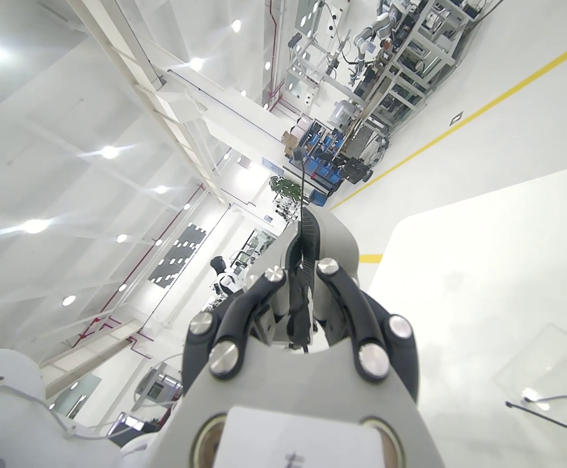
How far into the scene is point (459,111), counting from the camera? approximately 2.06 metres
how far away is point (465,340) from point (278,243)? approximately 0.38 metres
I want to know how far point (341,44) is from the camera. approximately 3.62 metres
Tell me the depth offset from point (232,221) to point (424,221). approximately -6.49 metres
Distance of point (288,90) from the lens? approximately 6.41 metres
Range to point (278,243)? approximately 0.11 metres
